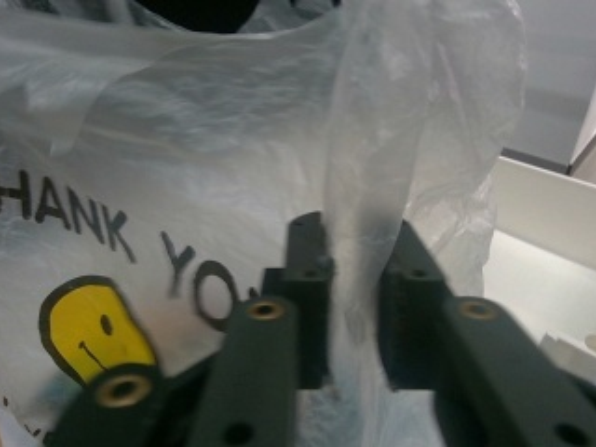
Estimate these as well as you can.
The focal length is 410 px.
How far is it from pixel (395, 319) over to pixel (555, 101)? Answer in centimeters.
about 174.9 centimeters
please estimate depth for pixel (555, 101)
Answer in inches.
about 57.8 inches
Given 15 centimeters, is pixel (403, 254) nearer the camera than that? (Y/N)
Y
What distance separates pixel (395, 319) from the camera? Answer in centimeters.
about 7.7 centimeters
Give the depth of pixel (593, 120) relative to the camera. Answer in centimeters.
about 155.7 centimeters
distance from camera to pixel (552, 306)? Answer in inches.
about 14.0 inches
